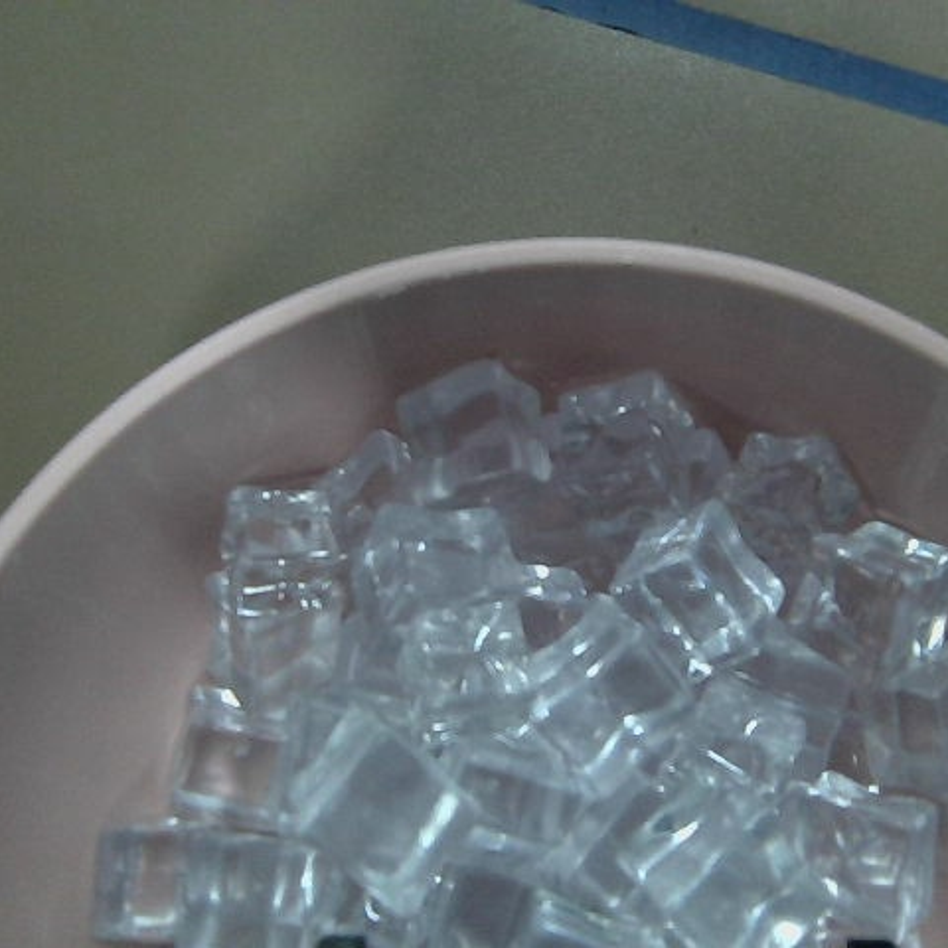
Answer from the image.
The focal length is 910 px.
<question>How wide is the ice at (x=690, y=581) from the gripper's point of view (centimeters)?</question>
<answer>about 2.4 cm</answer>
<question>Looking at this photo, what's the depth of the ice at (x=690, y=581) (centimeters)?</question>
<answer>about 16.7 cm</answer>
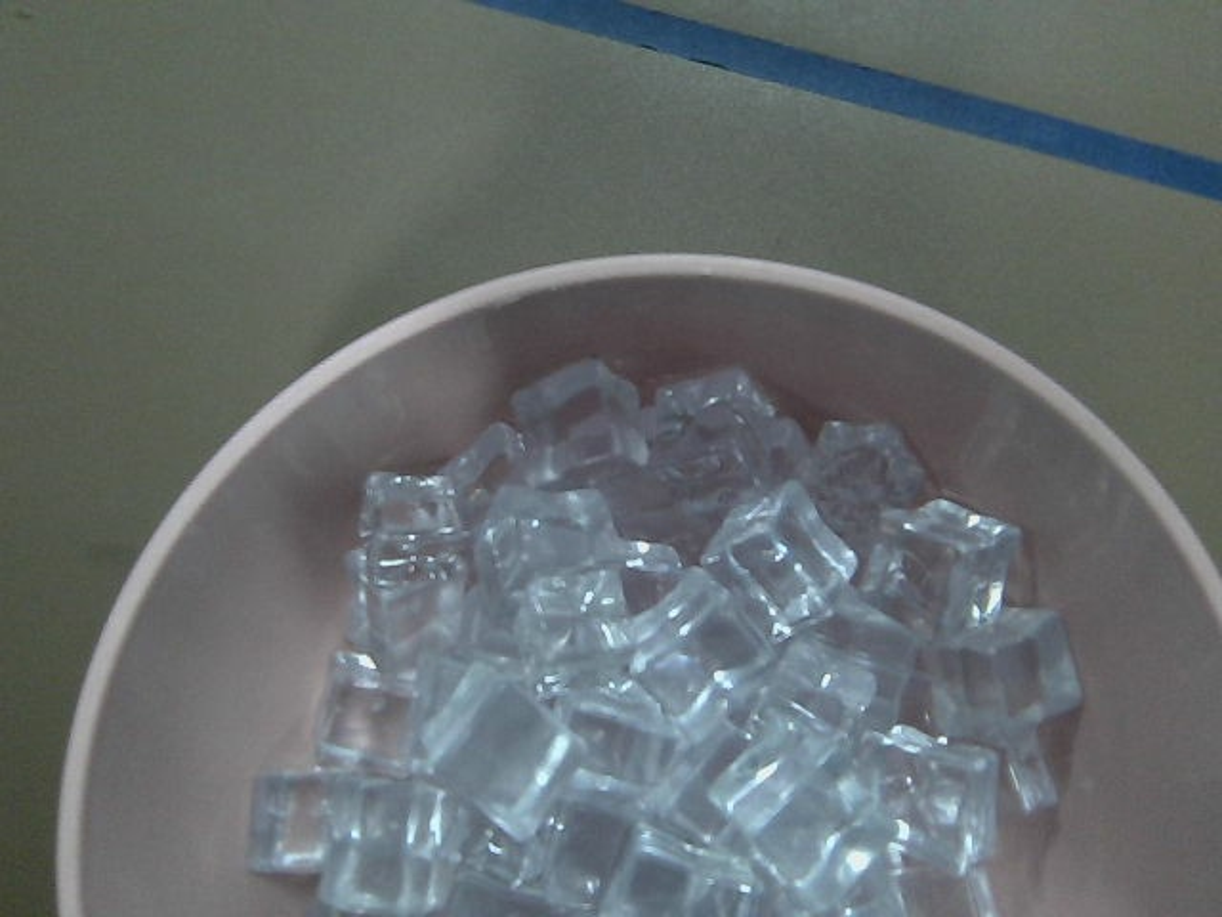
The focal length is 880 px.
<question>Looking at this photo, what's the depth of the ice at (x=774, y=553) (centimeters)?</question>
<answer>about 18.2 cm</answer>
